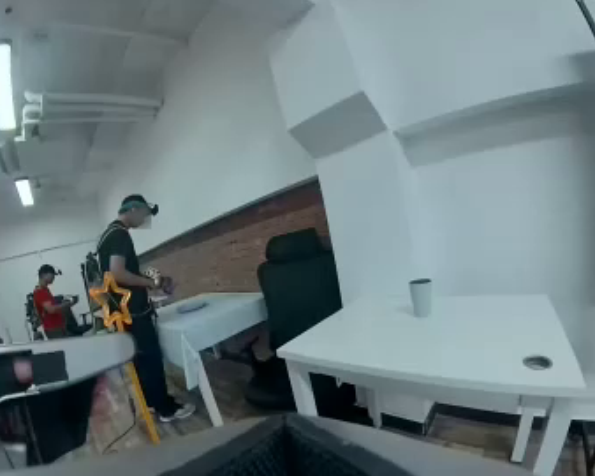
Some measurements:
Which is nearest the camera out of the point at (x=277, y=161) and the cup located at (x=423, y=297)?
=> The cup located at (x=423, y=297).
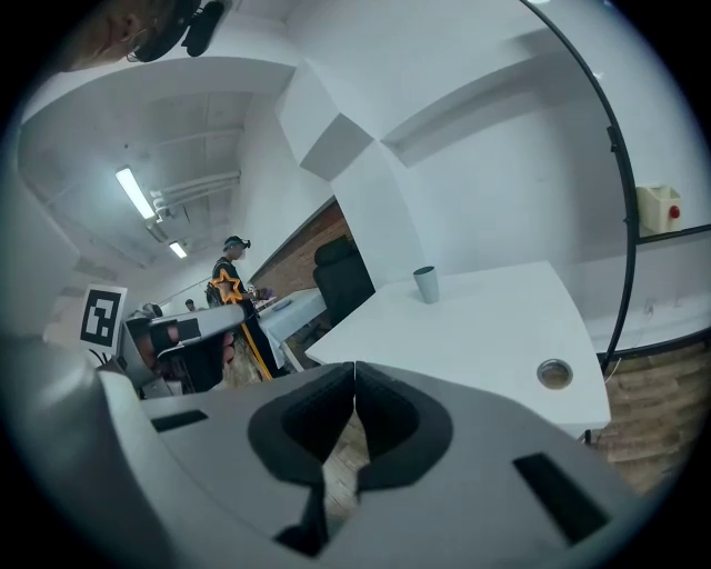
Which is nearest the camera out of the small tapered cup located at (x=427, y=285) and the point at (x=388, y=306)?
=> The small tapered cup located at (x=427, y=285).
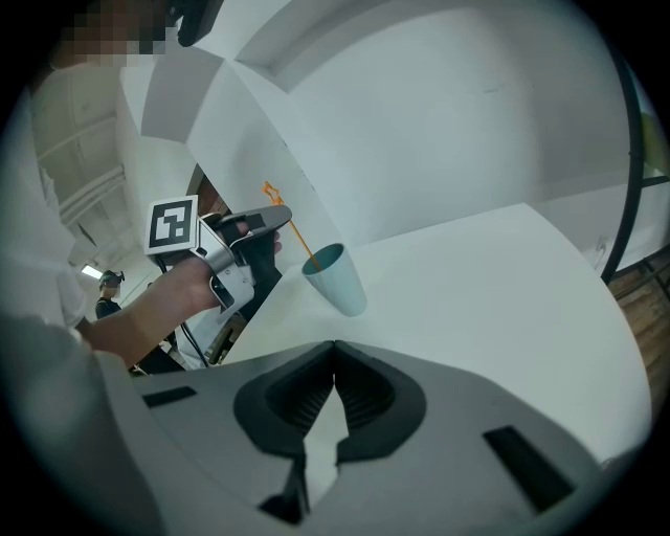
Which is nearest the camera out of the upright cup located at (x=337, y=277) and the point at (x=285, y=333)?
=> The upright cup located at (x=337, y=277).
